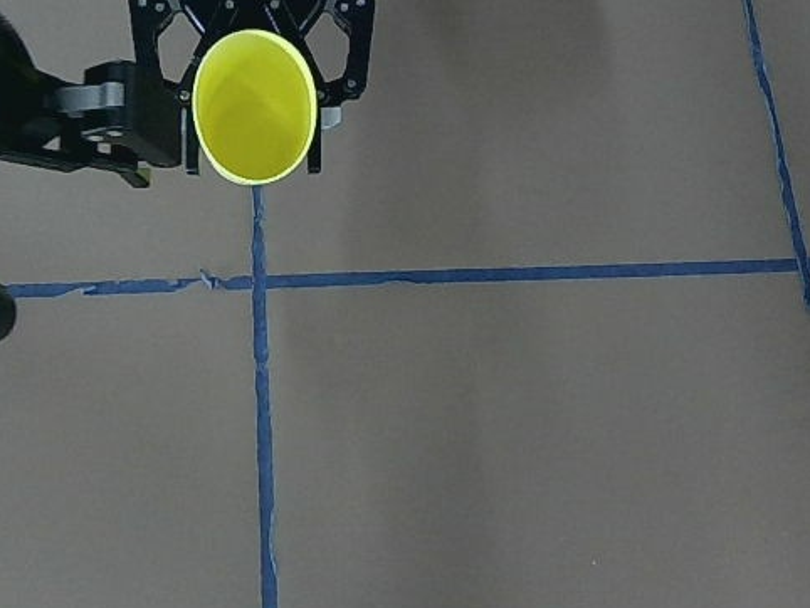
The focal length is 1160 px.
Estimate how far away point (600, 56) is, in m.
0.922
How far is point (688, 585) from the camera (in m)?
0.761
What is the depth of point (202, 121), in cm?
62.0
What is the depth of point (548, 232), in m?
0.859
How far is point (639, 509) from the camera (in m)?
0.781
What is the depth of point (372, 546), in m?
0.762
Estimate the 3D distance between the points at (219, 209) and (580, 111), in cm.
29.1
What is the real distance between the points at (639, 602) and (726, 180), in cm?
31.6
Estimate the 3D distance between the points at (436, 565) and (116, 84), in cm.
46.8
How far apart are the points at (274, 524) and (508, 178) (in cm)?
30.4
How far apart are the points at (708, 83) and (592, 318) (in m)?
0.221
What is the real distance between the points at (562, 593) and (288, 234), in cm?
30.6
